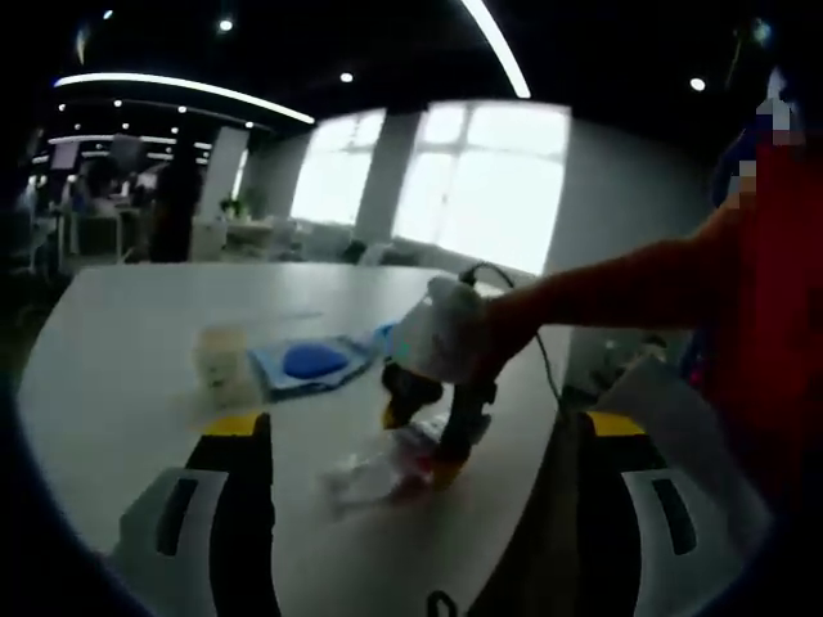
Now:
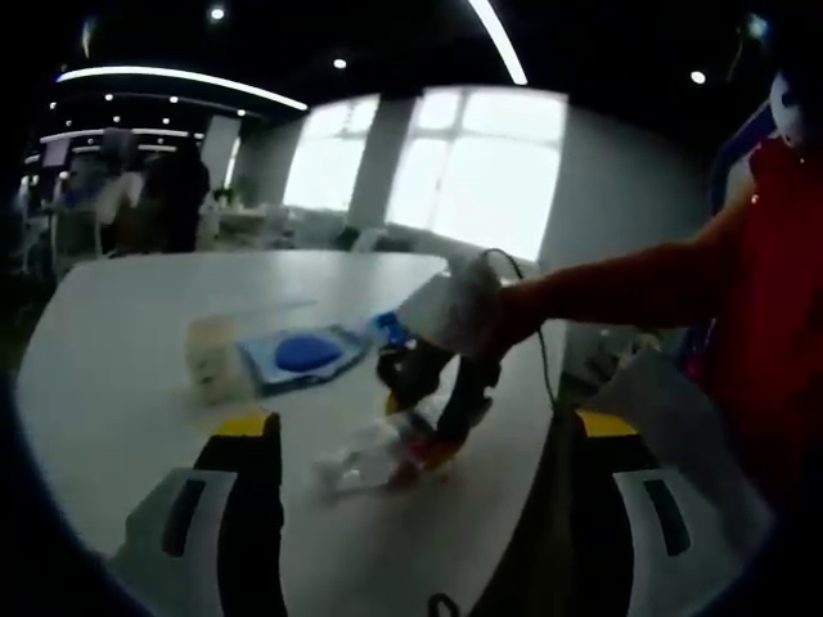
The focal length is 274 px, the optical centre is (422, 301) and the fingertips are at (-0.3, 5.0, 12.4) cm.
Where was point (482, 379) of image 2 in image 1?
[480, 394]
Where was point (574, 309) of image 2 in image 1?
[572, 312]
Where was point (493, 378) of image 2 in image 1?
[490, 394]
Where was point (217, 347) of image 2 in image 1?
[228, 354]
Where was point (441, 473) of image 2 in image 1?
[445, 485]
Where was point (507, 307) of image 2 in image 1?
[497, 320]
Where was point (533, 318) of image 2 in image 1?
[528, 326]
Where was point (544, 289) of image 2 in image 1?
[538, 295]
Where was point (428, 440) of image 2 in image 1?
[433, 453]
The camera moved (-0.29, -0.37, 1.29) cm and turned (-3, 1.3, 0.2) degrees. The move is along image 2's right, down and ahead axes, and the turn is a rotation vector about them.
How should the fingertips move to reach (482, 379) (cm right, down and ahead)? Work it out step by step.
In image 1: (480, 394)
Lens distortion: small
With the camera's turn undone = (480, 394) rotated by (3, -1.3, -0.2) degrees = (473, 378)
Parallax in x = 473 - 482 = -9 px, too small to triangulate
Depth ≈ 22.1 cm
Right of the camera ≈ 5.1 cm
Down from the camera ≈ 6.6 cm
From the fingertips = (right, down, depth) - fingertips = (5.1, 6.6, 22.1) - (-0.3, 5.0, 12.4) = (5.4, 1.6, 9.7) cm
Between the fingers? no
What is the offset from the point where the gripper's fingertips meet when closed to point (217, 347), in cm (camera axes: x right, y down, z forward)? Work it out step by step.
In image 1: (228, 354)
Lens distortion: too large to triangulate
Depth ≈ 22.3 cm
Right of the camera ≈ -21.3 cm
Down from the camera ≈ 4.8 cm
From the fingertips = (right, down, depth) - fingertips = (-21.3, 4.8, 22.3) - (-0.3, 5.0, 12.4) = (-21.0, -0.2, 9.9) cm
Between the fingers? no
